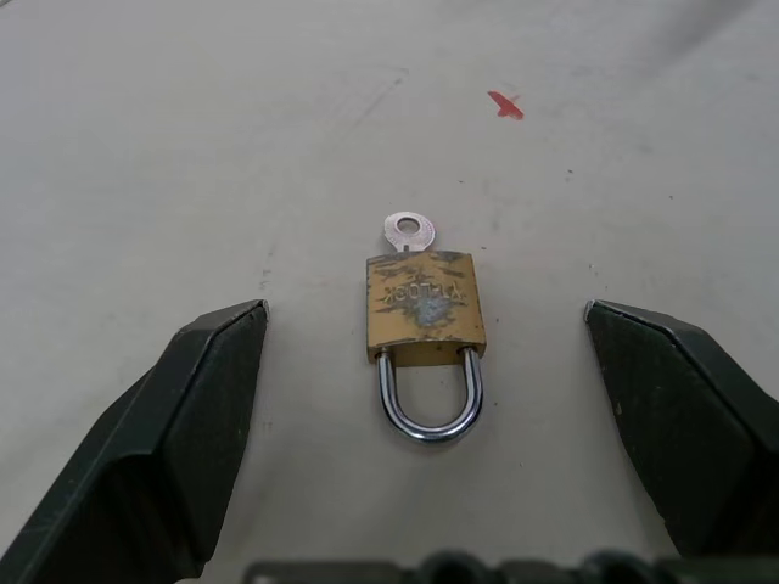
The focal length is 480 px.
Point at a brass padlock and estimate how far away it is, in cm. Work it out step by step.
Position in the image: (422, 292)
Edge pixels: (367, 328), (482, 326)
Apparent span = sqrt((482 - 367)^2 + (328 - 326)^2) = 115 px
True span ≈ 2.2 cm
Distance = focal length * true span / apparent span = 480 * 2.2 / 115 = 9.2 cm
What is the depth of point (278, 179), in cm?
12.4
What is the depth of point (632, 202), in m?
0.117
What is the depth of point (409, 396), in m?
0.090
